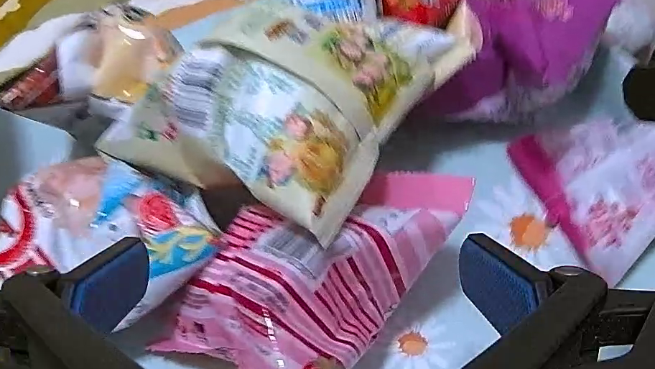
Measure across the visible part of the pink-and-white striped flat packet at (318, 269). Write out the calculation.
True size ~ 7.1 cm
Opposite edges: (241, 214), (388, 319)
Size in pixels = sqrt((388 - 241)**2 + (319 - 214)**2) = 181 px
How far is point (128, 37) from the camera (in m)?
0.26
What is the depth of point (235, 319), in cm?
18.9
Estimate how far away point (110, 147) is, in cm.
22.5
